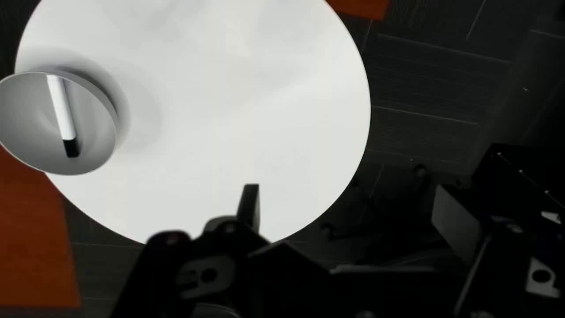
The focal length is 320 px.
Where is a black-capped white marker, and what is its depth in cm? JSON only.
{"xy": [63, 113], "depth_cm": 50.8}
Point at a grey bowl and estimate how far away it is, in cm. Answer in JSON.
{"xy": [31, 123], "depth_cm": 52.3}
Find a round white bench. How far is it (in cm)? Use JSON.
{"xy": [264, 111], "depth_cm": 57.1}
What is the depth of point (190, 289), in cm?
10.8
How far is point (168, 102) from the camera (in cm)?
54.7
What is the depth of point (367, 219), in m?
1.64
